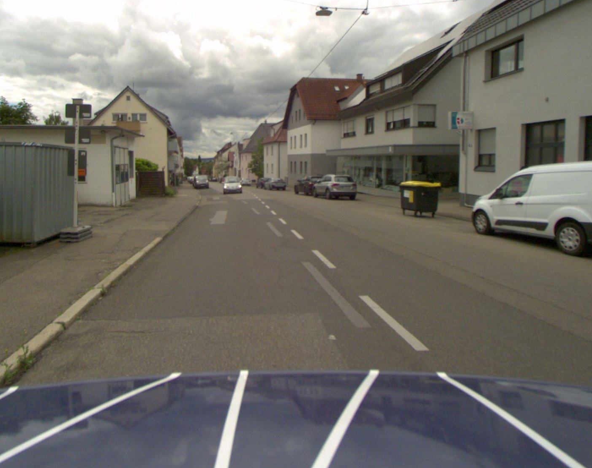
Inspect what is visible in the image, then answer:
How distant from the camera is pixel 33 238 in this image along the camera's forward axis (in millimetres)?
7275

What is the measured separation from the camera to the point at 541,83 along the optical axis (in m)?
13.8

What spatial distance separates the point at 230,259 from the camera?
7.73m

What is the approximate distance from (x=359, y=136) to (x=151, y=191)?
17.5 meters

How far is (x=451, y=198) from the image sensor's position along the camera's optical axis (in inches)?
1003

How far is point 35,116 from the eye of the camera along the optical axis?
21451 mm

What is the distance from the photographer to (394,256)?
852cm

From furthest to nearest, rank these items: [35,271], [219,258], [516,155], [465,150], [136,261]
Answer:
[465,150]
[516,155]
[219,258]
[136,261]
[35,271]

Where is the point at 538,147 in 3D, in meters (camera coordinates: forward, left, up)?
(14.68, -8.49, 3.16)

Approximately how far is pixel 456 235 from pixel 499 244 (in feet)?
5.08

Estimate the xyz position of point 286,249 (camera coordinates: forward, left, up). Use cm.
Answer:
(898, 29, -33)

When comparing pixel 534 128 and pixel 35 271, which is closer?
pixel 35 271

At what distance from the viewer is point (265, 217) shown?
50.7 ft

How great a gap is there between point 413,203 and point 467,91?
22.6 feet

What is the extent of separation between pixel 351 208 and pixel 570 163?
914 centimetres

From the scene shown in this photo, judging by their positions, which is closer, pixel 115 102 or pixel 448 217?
pixel 448 217

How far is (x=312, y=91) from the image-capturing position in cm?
4447

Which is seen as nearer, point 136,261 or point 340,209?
point 136,261

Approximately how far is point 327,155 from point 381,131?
8488 mm

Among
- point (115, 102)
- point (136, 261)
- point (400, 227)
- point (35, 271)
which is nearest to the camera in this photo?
point (35, 271)

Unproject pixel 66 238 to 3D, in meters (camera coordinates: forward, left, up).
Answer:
(7.99, 5.10, -0.11)

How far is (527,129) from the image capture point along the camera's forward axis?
14899 millimetres

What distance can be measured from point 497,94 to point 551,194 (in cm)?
913
